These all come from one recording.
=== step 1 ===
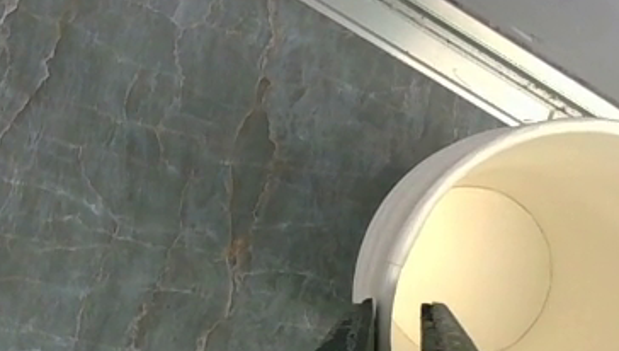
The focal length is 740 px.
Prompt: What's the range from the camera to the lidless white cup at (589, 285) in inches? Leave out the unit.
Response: 8.3

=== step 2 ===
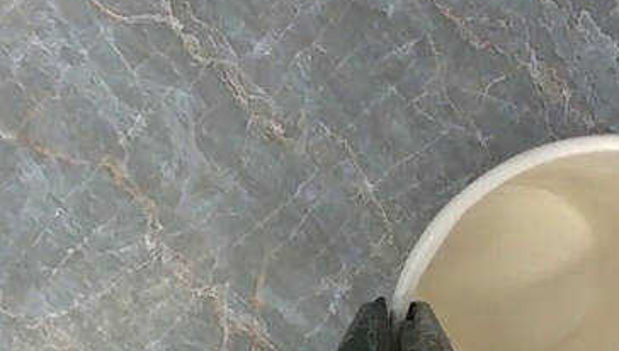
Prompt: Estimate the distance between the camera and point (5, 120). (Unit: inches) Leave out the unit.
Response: 9.2

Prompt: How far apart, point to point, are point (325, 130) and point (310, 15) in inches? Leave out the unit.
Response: 1.4

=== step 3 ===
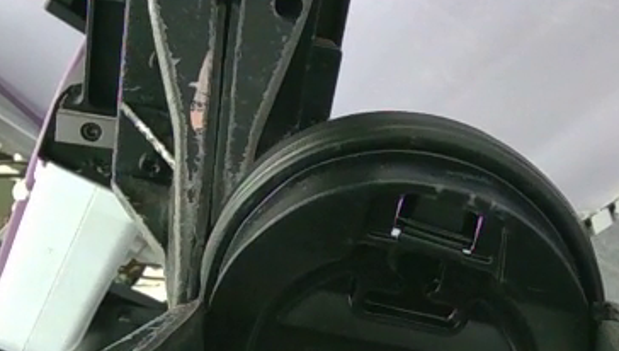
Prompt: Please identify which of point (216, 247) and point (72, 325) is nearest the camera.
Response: point (216, 247)

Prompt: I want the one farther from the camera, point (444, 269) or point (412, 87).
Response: point (412, 87)

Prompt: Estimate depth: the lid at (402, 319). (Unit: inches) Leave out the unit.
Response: 5.6

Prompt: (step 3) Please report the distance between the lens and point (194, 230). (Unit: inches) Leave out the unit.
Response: 6.4

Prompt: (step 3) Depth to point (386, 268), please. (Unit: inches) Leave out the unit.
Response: 5.5

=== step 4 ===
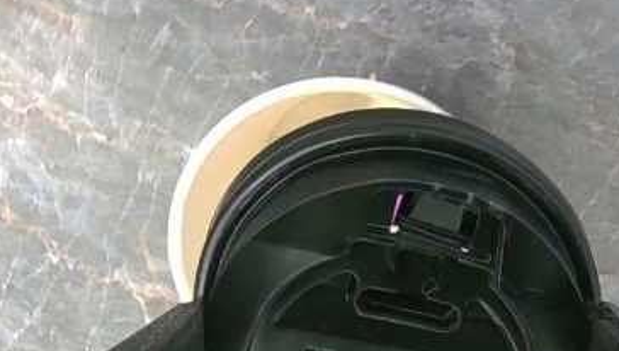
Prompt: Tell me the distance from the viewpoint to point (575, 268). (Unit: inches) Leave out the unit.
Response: 5.5

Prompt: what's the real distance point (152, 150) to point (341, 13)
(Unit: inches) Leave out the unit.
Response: 3.6

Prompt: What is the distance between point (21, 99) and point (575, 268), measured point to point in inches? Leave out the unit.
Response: 9.2

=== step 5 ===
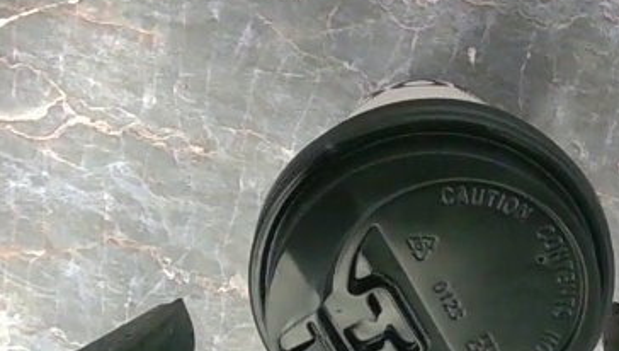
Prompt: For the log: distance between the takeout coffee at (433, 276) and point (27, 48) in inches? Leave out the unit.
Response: 7.4

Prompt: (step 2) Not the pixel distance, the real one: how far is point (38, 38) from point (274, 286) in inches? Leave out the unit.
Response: 4.1

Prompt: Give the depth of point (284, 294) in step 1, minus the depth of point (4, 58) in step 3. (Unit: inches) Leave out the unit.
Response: -17.2

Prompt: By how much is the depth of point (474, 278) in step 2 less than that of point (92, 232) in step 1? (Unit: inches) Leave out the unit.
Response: 3.0

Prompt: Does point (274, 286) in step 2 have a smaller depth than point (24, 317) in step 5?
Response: yep

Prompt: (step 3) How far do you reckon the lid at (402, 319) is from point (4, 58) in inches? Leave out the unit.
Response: 26.9

